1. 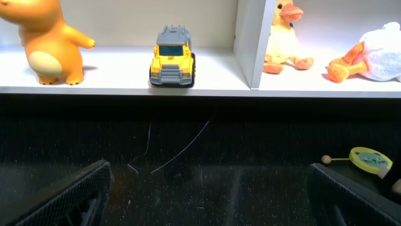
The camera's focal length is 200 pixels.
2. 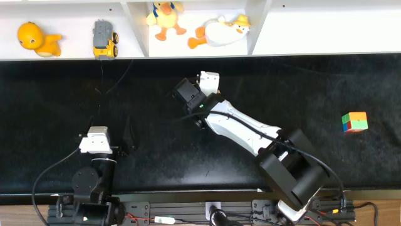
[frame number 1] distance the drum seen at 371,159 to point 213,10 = 38.1 cm
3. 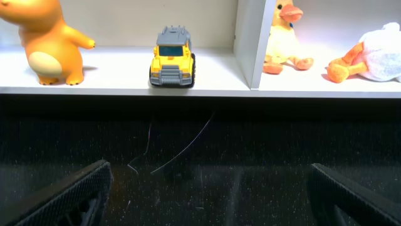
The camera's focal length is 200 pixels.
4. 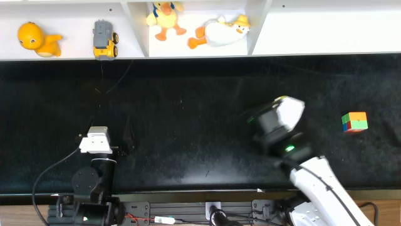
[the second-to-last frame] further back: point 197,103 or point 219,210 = Point 197,103
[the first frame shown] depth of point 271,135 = 36.4 cm
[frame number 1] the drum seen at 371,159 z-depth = 30.2 cm
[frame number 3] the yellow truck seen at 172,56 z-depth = 27.5 cm
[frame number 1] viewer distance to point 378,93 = 30.2 cm
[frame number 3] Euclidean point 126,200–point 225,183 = 12.9 cm
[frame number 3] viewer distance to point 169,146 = 33.7 cm
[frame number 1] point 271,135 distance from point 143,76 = 24.3 cm
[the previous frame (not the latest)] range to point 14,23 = 23.5 cm
